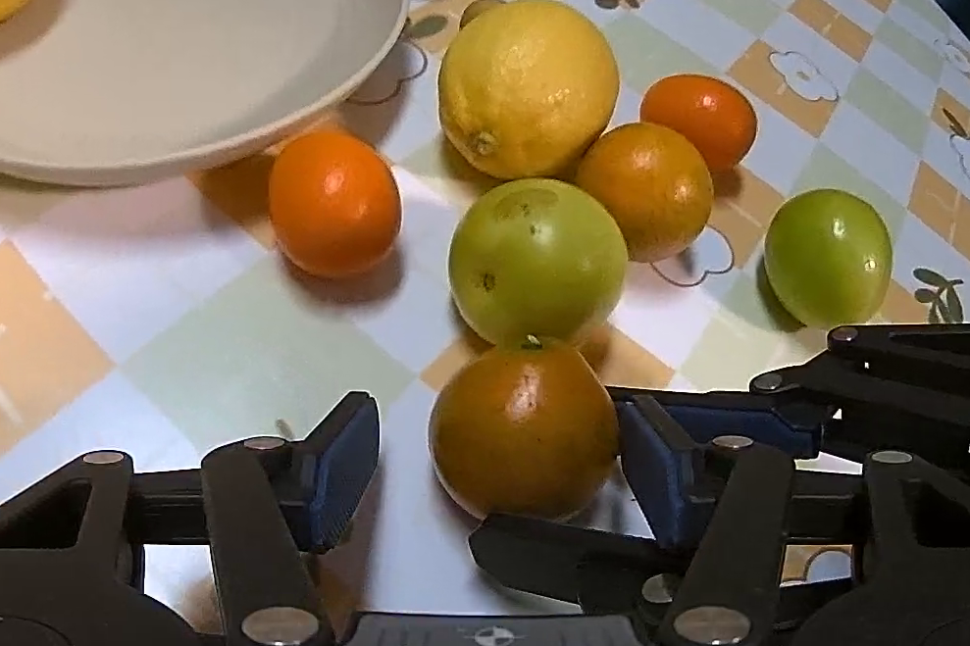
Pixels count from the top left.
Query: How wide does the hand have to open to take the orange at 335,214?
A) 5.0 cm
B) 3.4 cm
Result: B
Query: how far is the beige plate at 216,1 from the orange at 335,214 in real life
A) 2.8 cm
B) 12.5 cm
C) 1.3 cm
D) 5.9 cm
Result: B
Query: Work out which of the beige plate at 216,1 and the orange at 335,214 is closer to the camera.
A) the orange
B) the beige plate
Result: A
